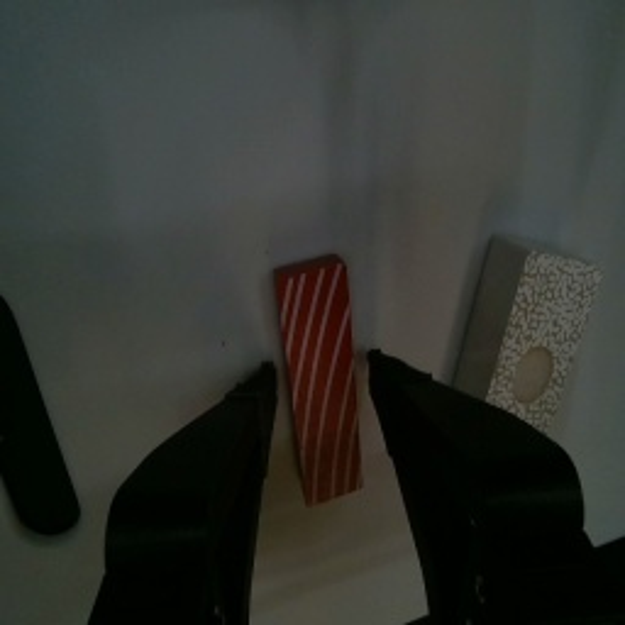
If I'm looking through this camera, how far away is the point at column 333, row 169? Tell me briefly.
Estimated at 0.129 m.
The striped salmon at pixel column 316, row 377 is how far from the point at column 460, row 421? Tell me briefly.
That's roughly 0.057 m.
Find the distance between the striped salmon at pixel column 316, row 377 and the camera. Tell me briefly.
It's about 0.136 m away.
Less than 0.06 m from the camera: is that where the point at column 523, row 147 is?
no
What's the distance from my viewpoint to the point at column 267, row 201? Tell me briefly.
It's roughly 0.128 m from the lens.
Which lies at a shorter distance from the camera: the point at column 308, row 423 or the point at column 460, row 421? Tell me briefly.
The point at column 460, row 421 is in front.
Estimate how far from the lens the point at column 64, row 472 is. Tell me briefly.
0.139 m or so.
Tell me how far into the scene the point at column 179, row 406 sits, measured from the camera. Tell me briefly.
Its depth is about 0.142 m.
